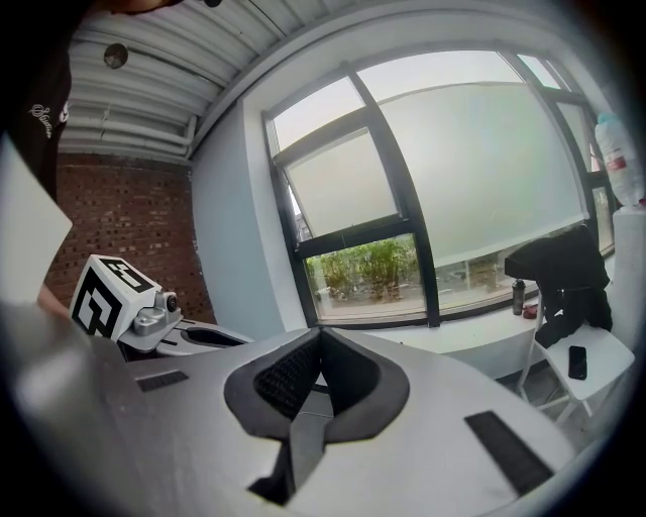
<question>Estimate the real-world distance between the spot at pixel x=320, y=266 and the spot at pixel x=216, y=217.</question>
<answer>101.5 cm</answer>
<question>What's the camera's distance to the spot at pixel x=264, y=231?</question>
<answer>99.4 cm</answer>
<question>distance from camera to the spot at pixel x=216, y=217?</question>
<answer>116.8 cm</answer>
<question>Quick check: how far is the spot at pixel x=263, y=201 from the spot at pixel x=227, y=238?</question>
<answer>43.9 cm</answer>
<question>The spot at pixel x=270, y=194 from the spot at pixel x=316, y=305, distance?</question>
<answer>99.1 cm</answer>
<question>Tell me the distance between the camera and the spot at pixel x=270, y=194.</question>
<answer>110.9 cm</answer>
<question>Which one is more distant from the lens: the spot at pixel x=263, y=201 or the spot at pixel x=316, y=305?</question>
<answer>the spot at pixel x=316, y=305</answer>
<question>Depth estimate for the spot at pixel x=227, y=238, please.</question>
<answer>112.0 cm</answer>
